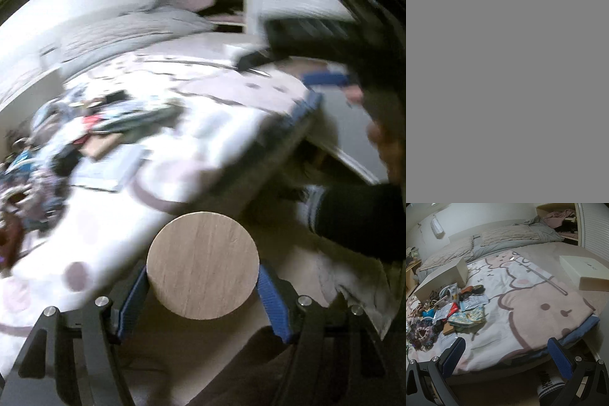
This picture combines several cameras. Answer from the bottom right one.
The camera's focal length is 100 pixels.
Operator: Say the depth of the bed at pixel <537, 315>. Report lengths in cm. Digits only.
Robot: 21.1
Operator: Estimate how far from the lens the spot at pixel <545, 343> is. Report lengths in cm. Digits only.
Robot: 15.9
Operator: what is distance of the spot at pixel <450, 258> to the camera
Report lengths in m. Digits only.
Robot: 0.824
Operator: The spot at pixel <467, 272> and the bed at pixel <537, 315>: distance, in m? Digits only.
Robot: 0.514
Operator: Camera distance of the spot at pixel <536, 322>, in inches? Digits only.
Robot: 7.8
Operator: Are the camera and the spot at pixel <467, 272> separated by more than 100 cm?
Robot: No.
